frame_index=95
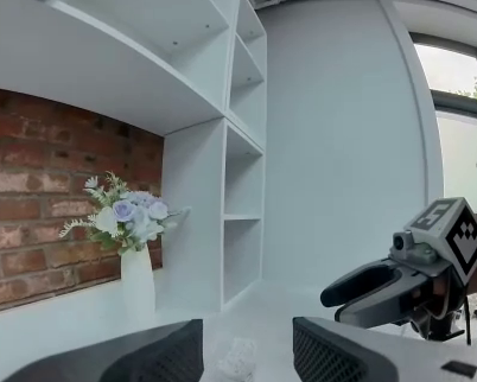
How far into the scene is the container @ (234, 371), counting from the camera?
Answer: 144 mm
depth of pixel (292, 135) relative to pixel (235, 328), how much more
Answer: 393 mm
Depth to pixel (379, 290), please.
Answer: 129 mm
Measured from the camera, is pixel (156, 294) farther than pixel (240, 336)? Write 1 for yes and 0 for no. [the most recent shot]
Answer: 1
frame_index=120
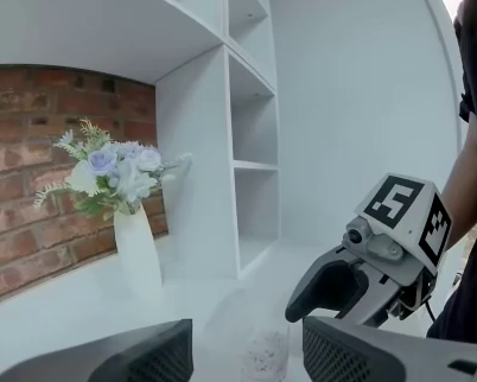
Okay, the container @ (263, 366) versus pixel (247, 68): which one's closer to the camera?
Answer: the container @ (263, 366)
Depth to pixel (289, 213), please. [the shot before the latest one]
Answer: 685 mm
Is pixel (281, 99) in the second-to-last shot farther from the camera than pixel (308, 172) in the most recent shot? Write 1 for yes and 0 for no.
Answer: 1
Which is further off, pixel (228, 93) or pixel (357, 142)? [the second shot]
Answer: pixel (357, 142)
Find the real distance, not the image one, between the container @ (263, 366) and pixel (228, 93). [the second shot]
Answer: 425 mm
